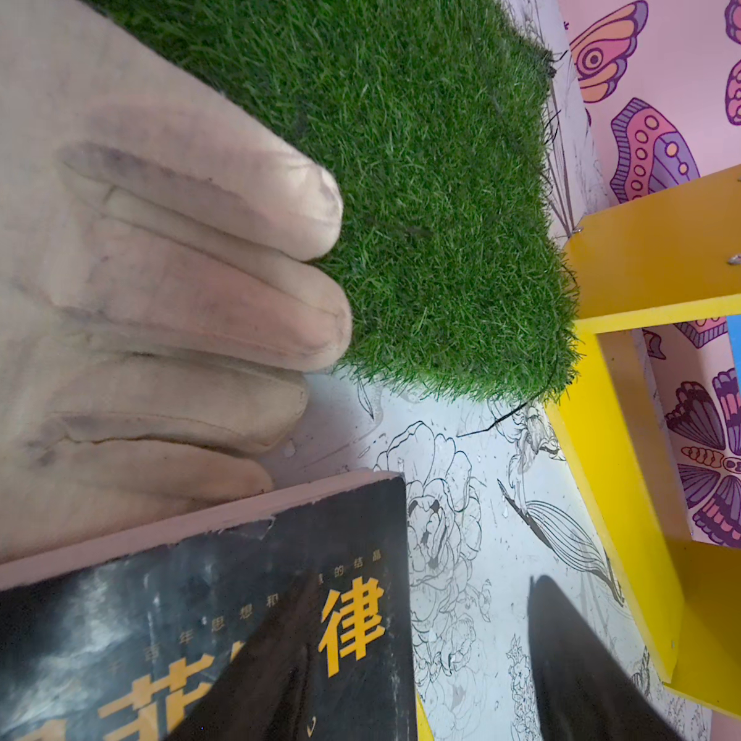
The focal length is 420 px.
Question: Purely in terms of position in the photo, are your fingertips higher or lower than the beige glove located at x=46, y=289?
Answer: lower

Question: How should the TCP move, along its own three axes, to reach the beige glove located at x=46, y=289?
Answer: left by 0.092 m; up by 0.057 m; forward by 0.039 m

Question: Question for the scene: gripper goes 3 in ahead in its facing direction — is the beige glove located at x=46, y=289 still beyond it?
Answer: nope

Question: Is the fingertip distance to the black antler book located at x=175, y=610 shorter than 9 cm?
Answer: yep

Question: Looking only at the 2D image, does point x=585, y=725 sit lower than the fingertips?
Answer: yep

